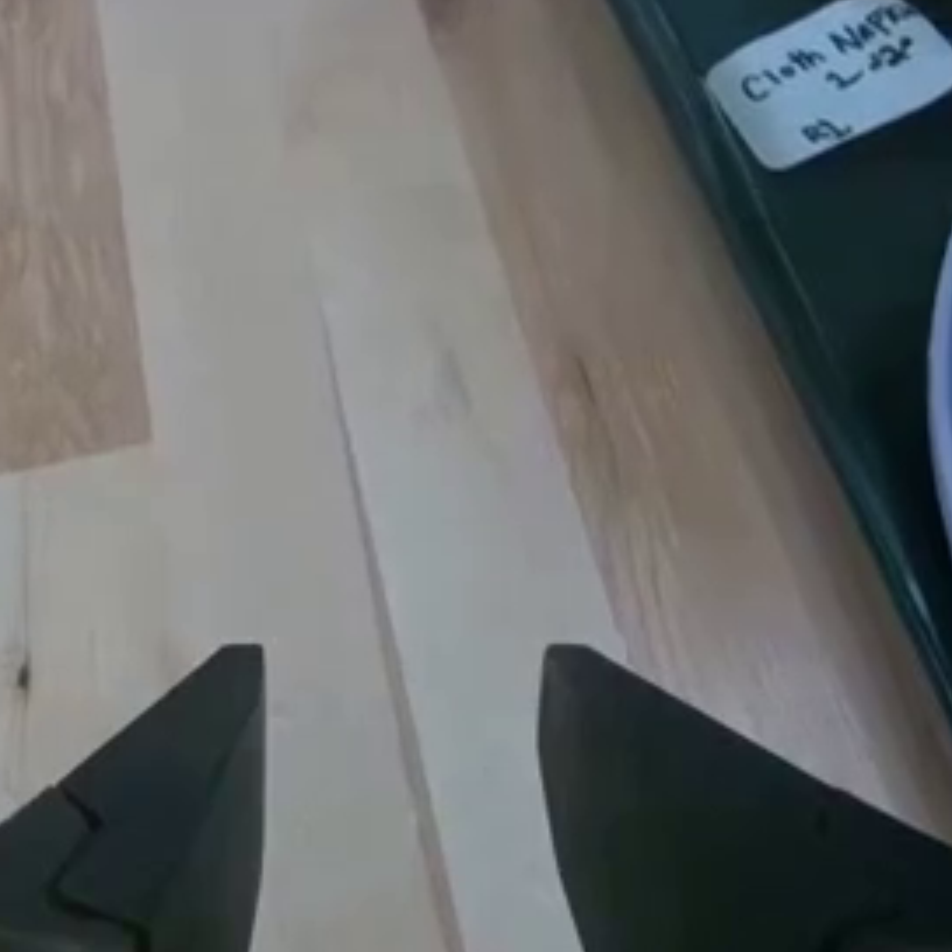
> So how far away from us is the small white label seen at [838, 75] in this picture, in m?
0.263 metres or so.
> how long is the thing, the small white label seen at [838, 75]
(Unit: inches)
Around 2.1 inches, longest side.
